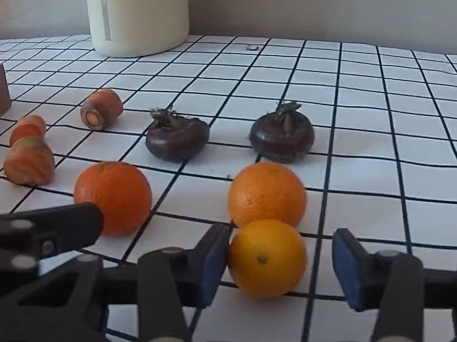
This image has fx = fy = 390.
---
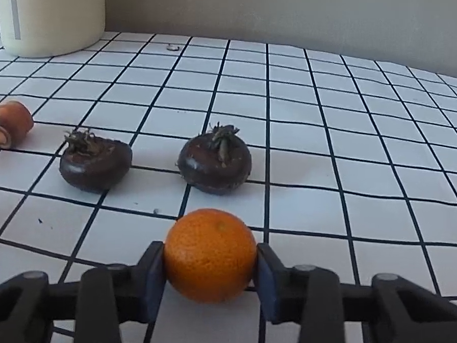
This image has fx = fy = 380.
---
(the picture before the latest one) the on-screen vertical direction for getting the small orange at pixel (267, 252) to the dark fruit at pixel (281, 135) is up
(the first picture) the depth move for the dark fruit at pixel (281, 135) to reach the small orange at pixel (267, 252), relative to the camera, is closer
